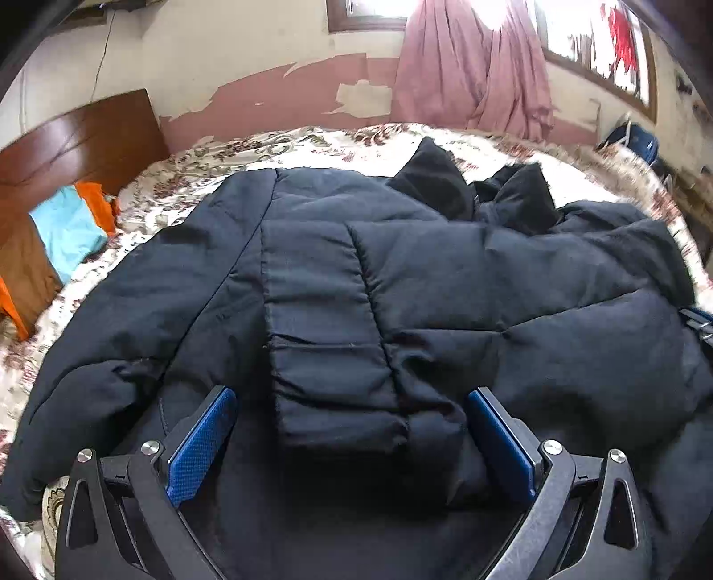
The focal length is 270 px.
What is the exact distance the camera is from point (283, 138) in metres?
0.73

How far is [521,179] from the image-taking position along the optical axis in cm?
24.7

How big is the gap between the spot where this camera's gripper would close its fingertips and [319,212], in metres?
0.11

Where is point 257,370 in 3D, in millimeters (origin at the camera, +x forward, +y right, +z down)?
(114, -42, 26)

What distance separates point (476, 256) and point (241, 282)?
0.402 feet

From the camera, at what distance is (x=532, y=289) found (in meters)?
0.12

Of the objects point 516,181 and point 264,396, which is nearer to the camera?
point 264,396

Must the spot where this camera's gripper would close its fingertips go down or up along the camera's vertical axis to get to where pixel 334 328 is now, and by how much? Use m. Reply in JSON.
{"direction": "up", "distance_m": 0.028}

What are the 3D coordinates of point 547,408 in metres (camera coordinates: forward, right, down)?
(0.094, 0.086, 0.043)

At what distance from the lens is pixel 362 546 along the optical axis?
0.07 m

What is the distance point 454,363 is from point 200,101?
1371 millimetres

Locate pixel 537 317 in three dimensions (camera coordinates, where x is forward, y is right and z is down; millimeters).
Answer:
(114, 91, 4)

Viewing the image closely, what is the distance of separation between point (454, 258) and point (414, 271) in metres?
0.03

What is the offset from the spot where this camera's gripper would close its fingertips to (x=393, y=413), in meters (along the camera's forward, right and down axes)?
(-0.044, 0.014, 0.000)

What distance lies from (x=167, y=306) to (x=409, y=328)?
121 mm

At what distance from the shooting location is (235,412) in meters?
0.10

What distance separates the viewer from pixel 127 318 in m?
0.11

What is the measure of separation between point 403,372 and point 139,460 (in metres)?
0.09

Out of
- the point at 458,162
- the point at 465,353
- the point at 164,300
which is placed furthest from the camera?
the point at 458,162

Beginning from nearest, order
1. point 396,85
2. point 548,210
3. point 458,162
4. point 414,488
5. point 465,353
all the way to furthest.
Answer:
point 414,488
point 465,353
point 548,210
point 458,162
point 396,85

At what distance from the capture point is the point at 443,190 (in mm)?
248

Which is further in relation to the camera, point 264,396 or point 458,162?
point 458,162

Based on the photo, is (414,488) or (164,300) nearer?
(414,488)

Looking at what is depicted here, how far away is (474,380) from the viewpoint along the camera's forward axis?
0.331 ft

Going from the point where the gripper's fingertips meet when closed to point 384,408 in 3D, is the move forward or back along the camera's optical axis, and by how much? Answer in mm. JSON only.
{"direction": "back", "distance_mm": 44}

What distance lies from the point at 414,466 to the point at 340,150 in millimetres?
776

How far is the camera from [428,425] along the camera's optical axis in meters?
0.08
